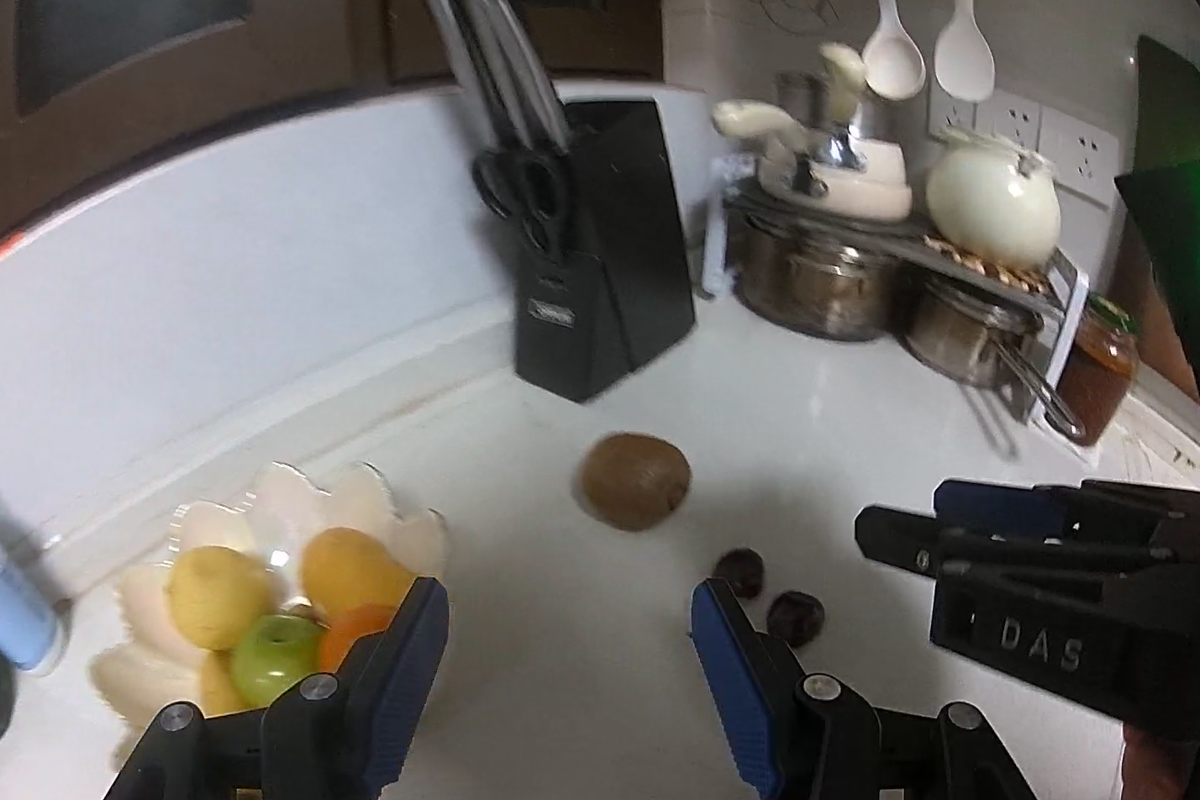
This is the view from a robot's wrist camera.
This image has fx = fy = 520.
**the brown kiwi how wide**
Approx. 6.1 centimeters

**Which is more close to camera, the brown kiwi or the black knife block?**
The brown kiwi

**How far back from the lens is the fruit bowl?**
Approx. 18.4 centimeters

